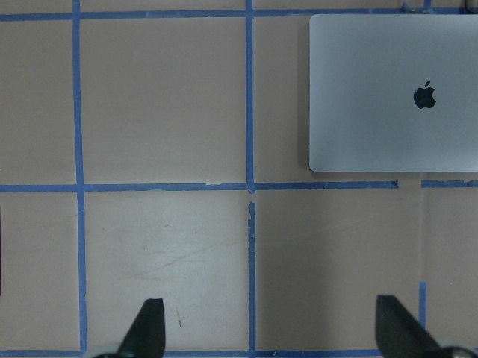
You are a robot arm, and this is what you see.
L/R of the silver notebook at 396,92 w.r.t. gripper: Right.
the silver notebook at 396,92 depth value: 18.6 inches.
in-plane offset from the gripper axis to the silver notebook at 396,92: 7.8 inches right, 5.5 inches up.
